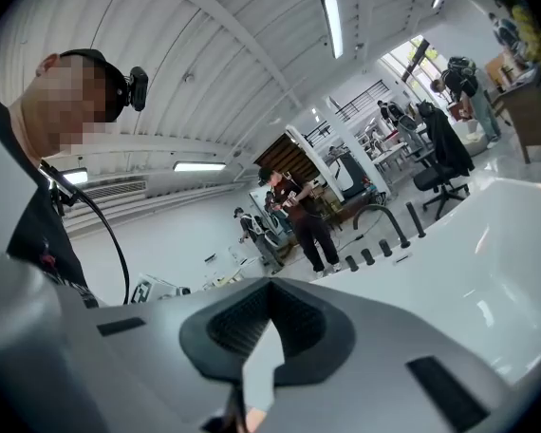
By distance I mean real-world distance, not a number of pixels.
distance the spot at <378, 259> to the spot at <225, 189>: 3.90 metres
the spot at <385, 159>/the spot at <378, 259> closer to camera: the spot at <378, 259>
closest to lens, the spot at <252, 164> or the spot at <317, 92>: the spot at <317, 92>
